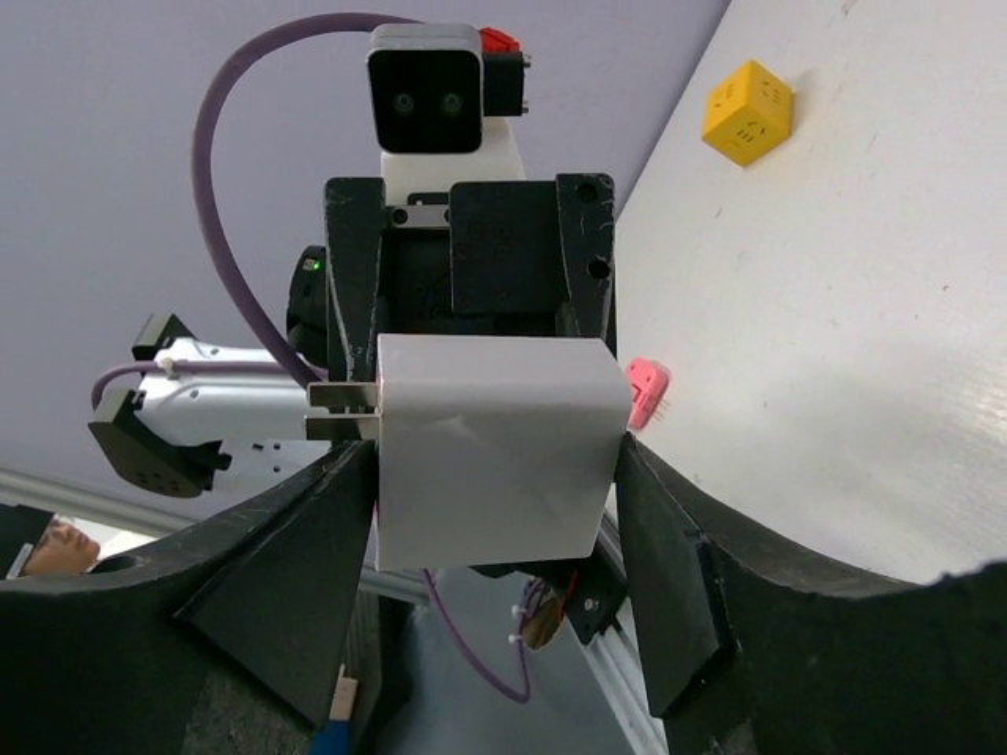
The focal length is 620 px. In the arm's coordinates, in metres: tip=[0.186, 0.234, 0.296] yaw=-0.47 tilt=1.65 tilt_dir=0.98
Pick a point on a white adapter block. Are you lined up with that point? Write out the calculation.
White adapter block: pixel (501, 431)
Spot straight below the gripper: (493, 451)
Error right in the image ≈ 0.014 m
Error up in the image ≈ -0.008 m (measured parallel to the ground, though from here the point appears above the landing spot)
Image right, in the arm's axes = (cos(yaw), sin(yaw)) = (cos(-0.47), sin(-0.47)) = (0.892, -0.453)
Image up, in the arm's axes = (-sin(yaw), cos(yaw)) = (0.453, 0.892)
Move = error right × image right + error up × image up = 0.014 × (0.892, -0.453) + (-0.008) × (0.453, 0.892) = (0.009, -0.013) m
Target = tip + move = (0.186, 0.234) + (0.009, -0.013) = (0.195, 0.221) m
Length of the move = √(0.009² + (-0.013)²) = 0.016 m
Lined up (within 0.02 m)? 0.016 < 0.02, so yes
